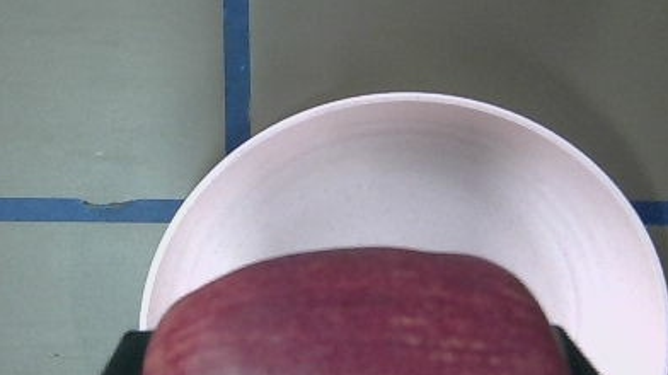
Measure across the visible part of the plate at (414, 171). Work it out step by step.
Actual size: about 17.0 cm
Opposite edges: (190, 194), (662, 271)
Size in pixels = sqrt((662 - 190)^2 + (271 - 194)^2) = 478 px
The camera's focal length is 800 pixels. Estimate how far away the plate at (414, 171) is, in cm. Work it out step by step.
Distance from the camera = focal length * actual size / size in pixels = 800 * 17.0 / 478 = 28.5 cm
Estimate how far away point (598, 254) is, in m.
0.296
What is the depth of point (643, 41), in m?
0.292
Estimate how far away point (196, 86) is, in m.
0.304
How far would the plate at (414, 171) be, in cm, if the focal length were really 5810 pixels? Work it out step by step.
Distance from the camera = focal length * actual size / size in pixels = 5810 * 17.0 / 478 = 206.6 cm
